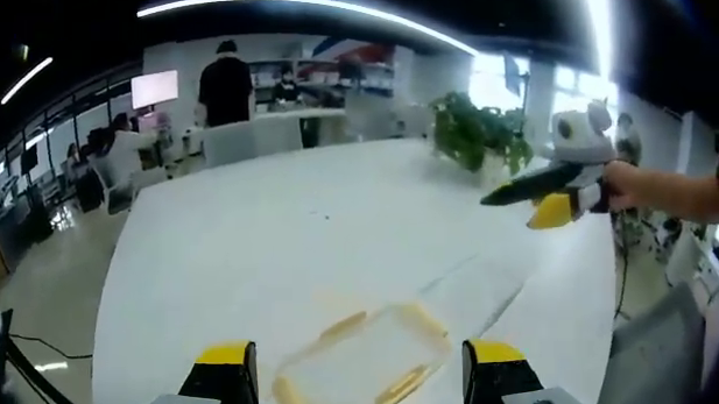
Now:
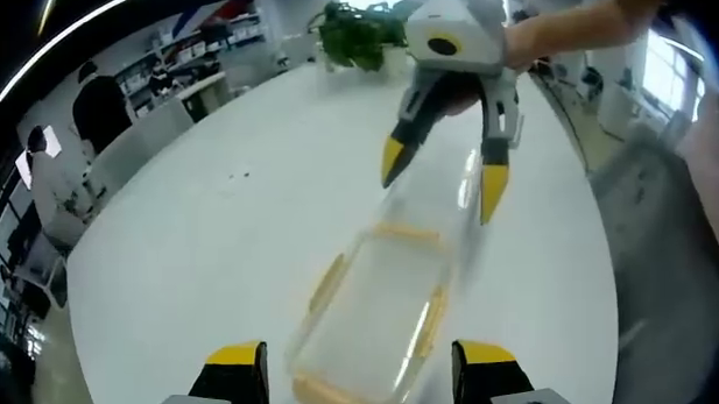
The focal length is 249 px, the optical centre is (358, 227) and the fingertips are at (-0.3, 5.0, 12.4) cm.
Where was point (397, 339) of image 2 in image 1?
[368, 387]
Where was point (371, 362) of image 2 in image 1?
[339, 393]
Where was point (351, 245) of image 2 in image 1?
[376, 309]
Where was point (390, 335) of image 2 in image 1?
[364, 383]
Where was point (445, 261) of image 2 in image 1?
[438, 356]
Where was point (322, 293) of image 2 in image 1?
[335, 332]
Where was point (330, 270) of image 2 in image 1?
[348, 319]
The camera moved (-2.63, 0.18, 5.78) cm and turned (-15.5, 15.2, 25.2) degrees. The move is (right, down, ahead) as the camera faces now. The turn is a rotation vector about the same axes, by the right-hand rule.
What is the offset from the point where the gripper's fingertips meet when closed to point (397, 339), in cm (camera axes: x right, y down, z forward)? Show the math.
Match in image 1: (368, 387)
Lens distortion: too large to triangulate
Depth ≈ 19.2 cm
Right of the camera ≈ 3.3 cm
Down from the camera ≈ 9.4 cm
From the fingertips = (right, down, depth) − fingertips = (3.3, 9.4, 19.2) − (-0.3, 5.0, 12.4) = (3.6, 4.4, 6.8) cm
Would closing now pinch that exact spot? no
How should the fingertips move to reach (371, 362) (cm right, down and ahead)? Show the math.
Match in image 1: (339, 393)
Lens distortion: too large to triangulate
Depth ≈ 18.1 cm
Right of the camera ≈ 1.0 cm
Down from the camera ≈ 11.1 cm
From the fingertips = (right, down, depth) − fingertips = (1.0, 11.1, 18.1) − (-0.3, 5.0, 12.4) = (1.3, 6.1, 5.7) cm
Would closing now pinch that exact spot? no
